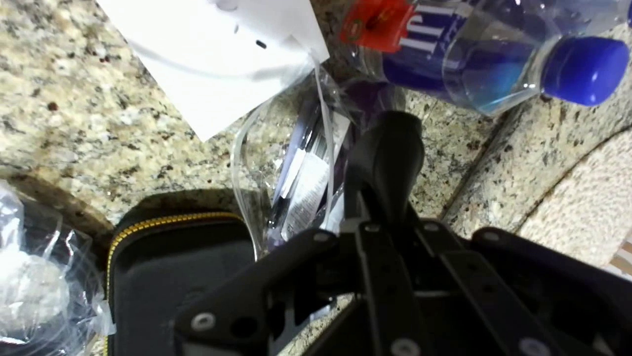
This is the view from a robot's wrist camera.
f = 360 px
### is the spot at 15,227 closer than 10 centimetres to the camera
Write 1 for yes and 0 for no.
0

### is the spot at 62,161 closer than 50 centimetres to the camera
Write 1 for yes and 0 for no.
1

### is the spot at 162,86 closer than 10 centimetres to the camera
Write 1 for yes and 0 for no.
0

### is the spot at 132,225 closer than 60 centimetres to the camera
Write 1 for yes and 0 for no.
1

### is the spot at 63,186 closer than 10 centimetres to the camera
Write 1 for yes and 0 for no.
0

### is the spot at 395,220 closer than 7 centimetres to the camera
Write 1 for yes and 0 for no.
0

